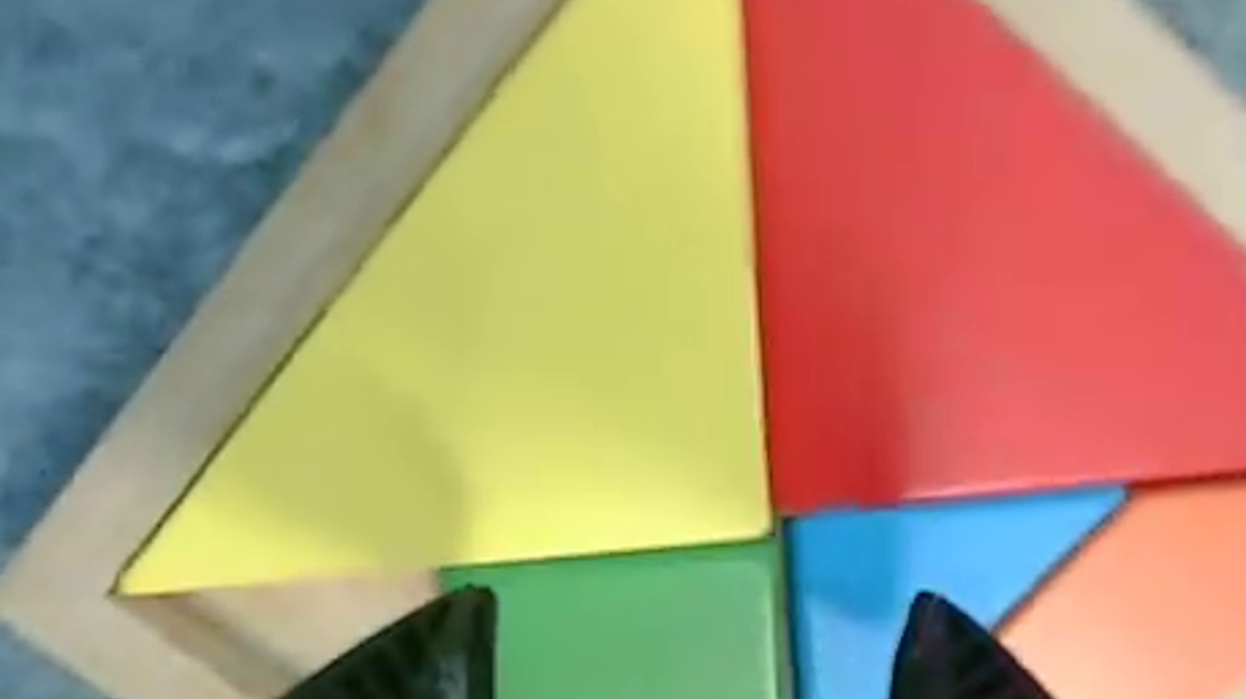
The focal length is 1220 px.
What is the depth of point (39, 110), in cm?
12.6
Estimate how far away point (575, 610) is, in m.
0.132
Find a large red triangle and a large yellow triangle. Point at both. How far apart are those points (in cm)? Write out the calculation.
Large red triangle: at (1005, 308), depth ≈ 12.1 cm
Large yellow triangle: at (529, 384), depth ≈ 12.4 cm
Gap in the image plane ≈ 4.8 cm
Depth gap = 12.4 - 12.1 = 0.3 cm
Straight-line distance = √(gap in the image plane² + depth gap²) = √(4.8² + 0.3²) = 4.8 cm
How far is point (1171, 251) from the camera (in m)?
0.119
